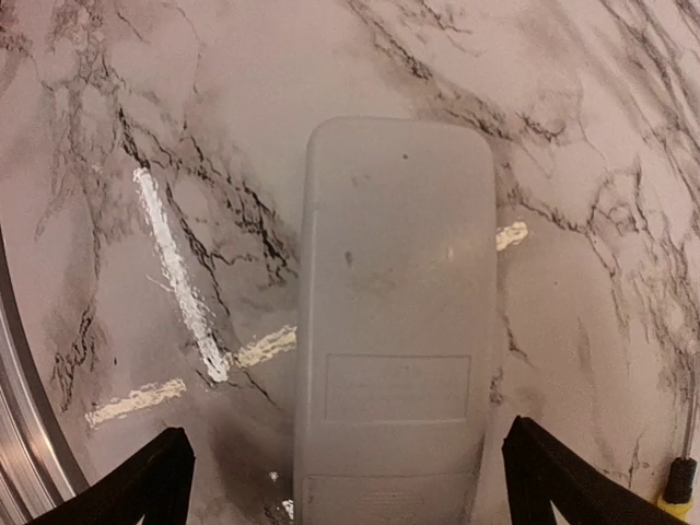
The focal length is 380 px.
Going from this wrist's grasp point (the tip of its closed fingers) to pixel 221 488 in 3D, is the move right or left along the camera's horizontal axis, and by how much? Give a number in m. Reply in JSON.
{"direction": "left", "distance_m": 0.042}

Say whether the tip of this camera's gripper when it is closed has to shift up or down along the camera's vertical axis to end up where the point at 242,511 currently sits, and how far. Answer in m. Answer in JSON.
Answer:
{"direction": "down", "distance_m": 0.033}

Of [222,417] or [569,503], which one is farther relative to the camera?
[222,417]

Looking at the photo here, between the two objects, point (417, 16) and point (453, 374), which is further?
point (417, 16)

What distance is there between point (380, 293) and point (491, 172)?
0.048m

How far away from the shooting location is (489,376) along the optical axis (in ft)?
0.303

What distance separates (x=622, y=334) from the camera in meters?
0.113

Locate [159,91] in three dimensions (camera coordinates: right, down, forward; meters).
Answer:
(-0.067, -0.062, 0.118)

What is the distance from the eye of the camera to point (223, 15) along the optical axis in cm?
12.2

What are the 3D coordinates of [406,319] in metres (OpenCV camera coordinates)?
(0.016, 0.015, 0.094)

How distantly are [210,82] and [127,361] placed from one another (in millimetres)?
100

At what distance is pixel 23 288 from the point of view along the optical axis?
4.32 inches

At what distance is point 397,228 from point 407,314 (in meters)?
0.022

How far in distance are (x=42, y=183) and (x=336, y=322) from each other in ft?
0.416

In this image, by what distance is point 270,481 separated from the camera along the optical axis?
0.347ft

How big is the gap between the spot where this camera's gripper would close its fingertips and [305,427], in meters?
0.014

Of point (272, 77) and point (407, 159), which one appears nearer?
point (407, 159)

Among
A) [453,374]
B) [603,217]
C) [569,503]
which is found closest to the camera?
[569,503]

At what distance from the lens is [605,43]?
0.125 m

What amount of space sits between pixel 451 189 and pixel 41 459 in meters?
0.180

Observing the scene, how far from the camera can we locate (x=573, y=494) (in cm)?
5.9

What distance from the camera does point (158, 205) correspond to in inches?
4.48

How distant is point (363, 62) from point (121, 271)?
0.359 feet

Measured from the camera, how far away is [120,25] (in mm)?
121

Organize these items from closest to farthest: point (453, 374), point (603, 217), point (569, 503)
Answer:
1. point (569, 503)
2. point (453, 374)
3. point (603, 217)

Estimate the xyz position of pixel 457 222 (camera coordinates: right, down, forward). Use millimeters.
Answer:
(31, -10, 97)

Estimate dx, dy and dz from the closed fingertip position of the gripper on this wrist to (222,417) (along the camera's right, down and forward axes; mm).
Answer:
(-40, -2, 14)
